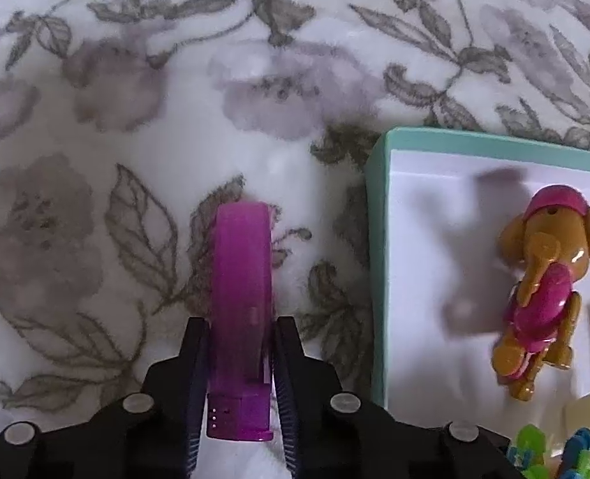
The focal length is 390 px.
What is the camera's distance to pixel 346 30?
0.174m

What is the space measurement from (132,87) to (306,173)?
87mm

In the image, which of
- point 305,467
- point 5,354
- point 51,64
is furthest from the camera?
point 51,64

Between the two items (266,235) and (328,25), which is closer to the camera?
(266,235)

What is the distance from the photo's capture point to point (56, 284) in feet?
0.427

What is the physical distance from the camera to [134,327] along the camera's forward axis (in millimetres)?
131

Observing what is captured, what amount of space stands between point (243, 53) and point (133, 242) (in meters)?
0.099

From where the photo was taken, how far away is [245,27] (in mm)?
170

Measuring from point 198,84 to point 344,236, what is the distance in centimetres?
9.1

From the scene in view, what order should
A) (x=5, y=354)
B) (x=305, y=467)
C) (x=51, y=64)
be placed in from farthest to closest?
(x=51, y=64)
(x=5, y=354)
(x=305, y=467)

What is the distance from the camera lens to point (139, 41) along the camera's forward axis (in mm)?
162

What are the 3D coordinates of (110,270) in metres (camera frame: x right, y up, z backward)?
(-0.068, -0.012, -0.134)

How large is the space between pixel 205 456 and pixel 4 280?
106 mm

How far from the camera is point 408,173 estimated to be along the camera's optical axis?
15.5cm

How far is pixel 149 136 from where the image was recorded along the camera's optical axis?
0.150 metres

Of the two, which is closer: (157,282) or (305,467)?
(305,467)

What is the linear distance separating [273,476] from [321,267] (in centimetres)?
7.9

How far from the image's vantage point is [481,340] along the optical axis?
0.142 metres

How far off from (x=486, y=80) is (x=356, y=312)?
0.141 metres

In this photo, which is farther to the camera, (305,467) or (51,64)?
(51,64)

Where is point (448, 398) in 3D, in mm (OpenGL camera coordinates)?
(61, -61, -135)

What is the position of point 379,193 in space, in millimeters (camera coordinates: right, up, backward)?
(28, 15, -129)

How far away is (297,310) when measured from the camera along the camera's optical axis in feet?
0.458
